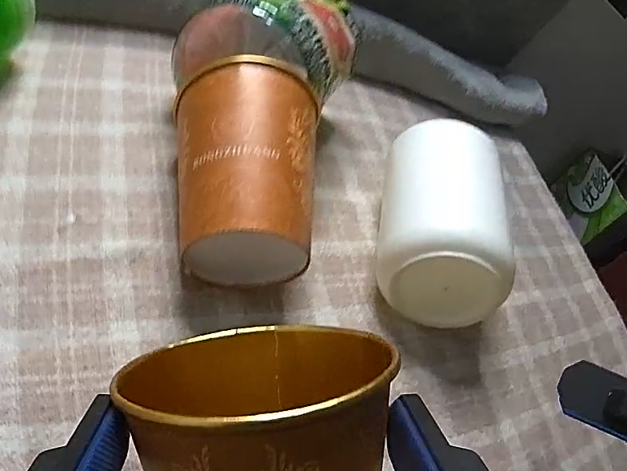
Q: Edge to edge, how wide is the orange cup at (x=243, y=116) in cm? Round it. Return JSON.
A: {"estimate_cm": 6}
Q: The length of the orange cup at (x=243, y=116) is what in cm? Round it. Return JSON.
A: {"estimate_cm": 10}
